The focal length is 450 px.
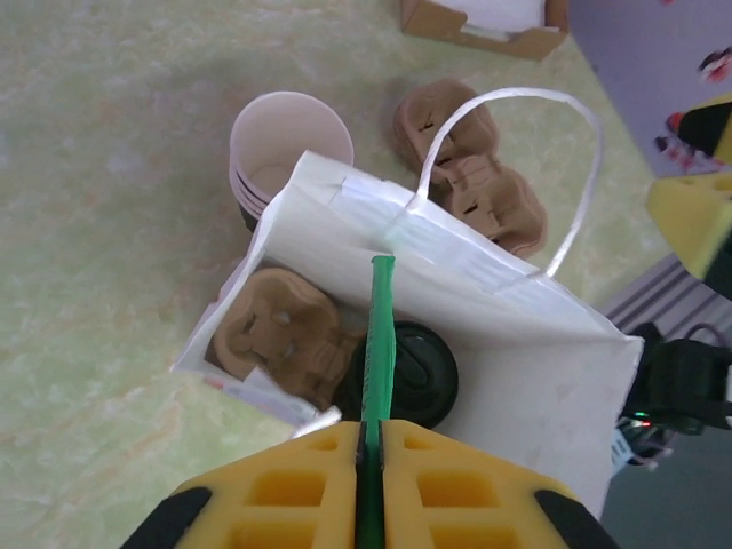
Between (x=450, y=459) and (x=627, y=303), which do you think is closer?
(x=450, y=459)

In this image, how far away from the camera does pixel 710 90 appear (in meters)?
0.598

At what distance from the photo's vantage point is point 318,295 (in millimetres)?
429

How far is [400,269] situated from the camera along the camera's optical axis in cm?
30.0

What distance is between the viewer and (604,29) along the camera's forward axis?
0.669 m

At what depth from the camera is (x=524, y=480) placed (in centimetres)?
6.5

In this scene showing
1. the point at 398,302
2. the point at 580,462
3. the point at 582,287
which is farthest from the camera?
the point at 582,287

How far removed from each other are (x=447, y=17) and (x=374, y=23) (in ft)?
0.293

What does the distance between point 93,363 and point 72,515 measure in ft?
0.415

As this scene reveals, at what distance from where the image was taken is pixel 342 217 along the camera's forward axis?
256 mm

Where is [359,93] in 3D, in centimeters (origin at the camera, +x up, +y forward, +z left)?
(21.4, 52.9, 0.8)

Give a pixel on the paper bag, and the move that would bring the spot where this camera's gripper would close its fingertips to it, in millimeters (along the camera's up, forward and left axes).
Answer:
(516,353), offset (-31, 244, -113)

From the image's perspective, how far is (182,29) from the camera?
481 millimetres

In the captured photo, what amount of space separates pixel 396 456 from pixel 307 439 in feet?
0.056

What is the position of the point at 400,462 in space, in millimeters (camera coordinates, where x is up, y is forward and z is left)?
(-30, 70, -5)

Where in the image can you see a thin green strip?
(376, 342)

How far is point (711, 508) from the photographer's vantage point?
0.592 meters

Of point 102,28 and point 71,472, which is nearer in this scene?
point 71,472

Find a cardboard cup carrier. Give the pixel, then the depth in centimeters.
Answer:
[280,331], 44.5 centimeters

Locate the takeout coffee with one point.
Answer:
[415,371]

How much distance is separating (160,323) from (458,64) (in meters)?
0.472
